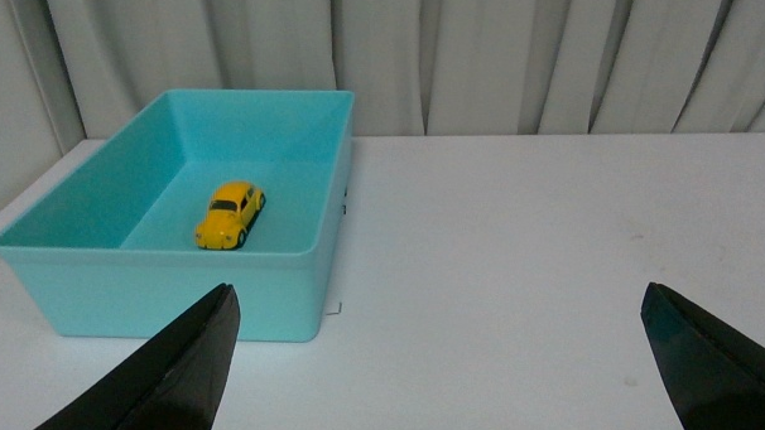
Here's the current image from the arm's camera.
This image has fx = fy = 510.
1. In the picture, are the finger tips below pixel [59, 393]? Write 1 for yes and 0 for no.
0.
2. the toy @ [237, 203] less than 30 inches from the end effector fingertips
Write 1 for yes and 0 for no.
1
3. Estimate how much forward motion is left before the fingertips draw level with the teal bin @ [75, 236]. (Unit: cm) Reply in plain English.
Along where the gripper points, the separation between its tips and the teal bin @ [75, 236] is 28.0 centimeters.
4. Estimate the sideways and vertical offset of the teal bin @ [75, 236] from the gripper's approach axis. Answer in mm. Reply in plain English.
Aligning the claw with the teal bin @ [75, 236] in the gripper's frame takes 284 millimeters left and 194 millimeters down.
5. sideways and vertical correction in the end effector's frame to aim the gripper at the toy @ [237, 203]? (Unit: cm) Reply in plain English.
To line the gripper up with the toy @ [237, 203] in its own frame, it should move 15.6 centimeters left and 20.0 centimeters down.
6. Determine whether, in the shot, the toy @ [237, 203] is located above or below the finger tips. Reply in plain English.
The toy @ [237, 203] appears above the finger tips in the shot.
